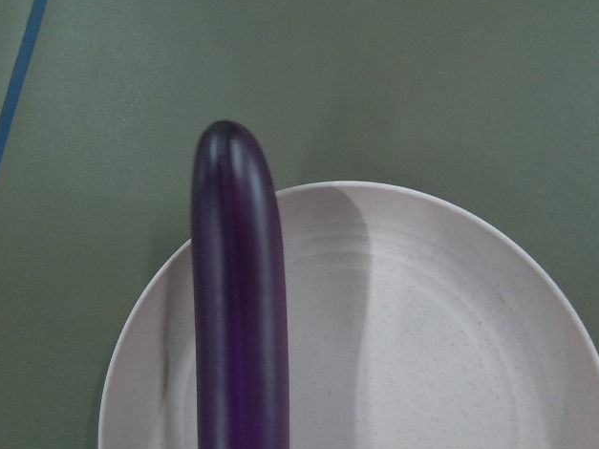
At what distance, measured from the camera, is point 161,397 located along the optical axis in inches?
8.94

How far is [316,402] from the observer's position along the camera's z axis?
22.5 cm

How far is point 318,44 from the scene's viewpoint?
0.269m

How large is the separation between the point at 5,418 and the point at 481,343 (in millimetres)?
264

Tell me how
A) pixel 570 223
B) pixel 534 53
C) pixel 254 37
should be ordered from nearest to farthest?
pixel 570 223
pixel 534 53
pixel 254 37

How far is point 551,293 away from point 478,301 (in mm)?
33

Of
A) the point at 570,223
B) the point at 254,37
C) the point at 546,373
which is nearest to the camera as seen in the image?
the point at 546,373

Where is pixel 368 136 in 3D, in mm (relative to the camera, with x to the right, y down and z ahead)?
(39, -50, 253)

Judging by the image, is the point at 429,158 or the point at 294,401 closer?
the point at 294,401

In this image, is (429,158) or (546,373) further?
(429,158)

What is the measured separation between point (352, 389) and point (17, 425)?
189 mm

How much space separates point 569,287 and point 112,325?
0.246 metres

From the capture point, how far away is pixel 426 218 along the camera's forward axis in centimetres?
21.8

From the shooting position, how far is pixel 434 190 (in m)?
0.242

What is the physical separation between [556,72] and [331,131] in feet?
0.422

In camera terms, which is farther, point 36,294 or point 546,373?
point 36,294

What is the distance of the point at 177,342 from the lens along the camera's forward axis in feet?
0.757

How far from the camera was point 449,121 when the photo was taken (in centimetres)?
24.9

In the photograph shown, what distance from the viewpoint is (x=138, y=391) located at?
0.221m

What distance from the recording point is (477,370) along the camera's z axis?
0.217 metres

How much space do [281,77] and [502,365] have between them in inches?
7.80

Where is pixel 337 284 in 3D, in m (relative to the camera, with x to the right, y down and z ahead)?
(0.020, 0.032, 0.234)

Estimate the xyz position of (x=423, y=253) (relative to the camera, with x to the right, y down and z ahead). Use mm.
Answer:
(63, 15, 227)
